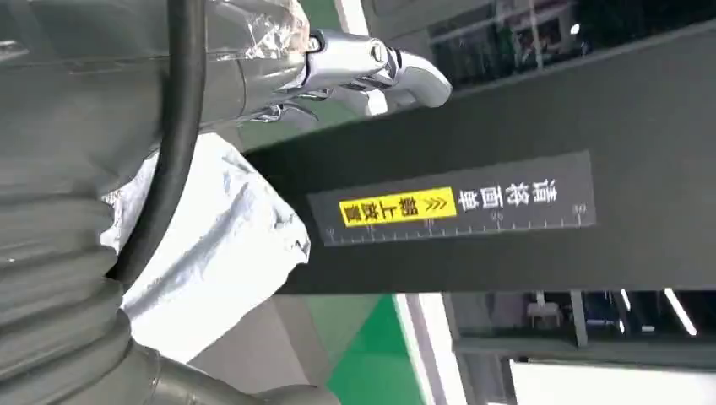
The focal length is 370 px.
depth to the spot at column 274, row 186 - 0.400 m
